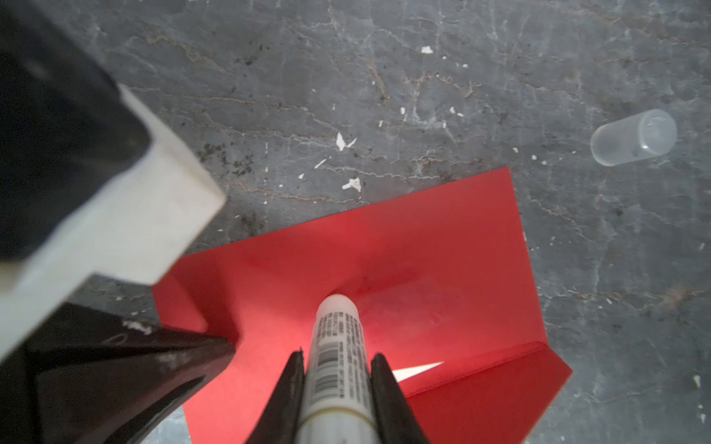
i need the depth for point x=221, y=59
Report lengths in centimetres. Seen from the camera, point x=221, y=59 lies at a depth of 14.2 cm.
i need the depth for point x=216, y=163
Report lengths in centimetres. Seen from the camera, point x=216, y=163 lies at a depth of 14.1 cm.
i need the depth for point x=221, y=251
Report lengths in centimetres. Seen from the camera, point x=221, y=251 lies at a depth of 14.1 cm.
